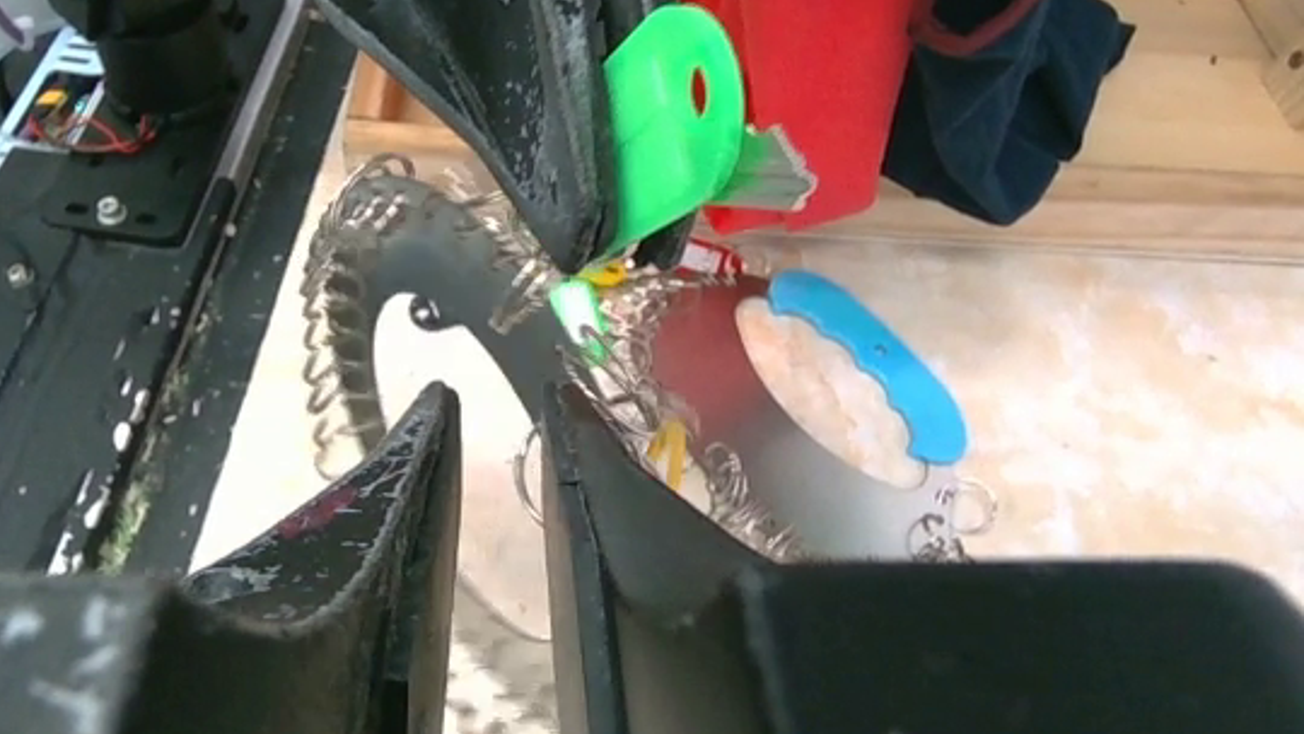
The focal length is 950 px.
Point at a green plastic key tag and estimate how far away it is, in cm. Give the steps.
Pixel: (672, 76)
Endpoints: (674, 6), (674, 218)
Span in the image = 218 − 6 = 212 px
Real span ≈ 2.3 cm
Distance from the camera = focal length × real span / span in the image = 950 × 2.3 / 212 = 10.3 cm
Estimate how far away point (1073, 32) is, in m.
0.518
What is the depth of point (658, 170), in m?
0.108
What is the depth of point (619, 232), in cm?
11.8
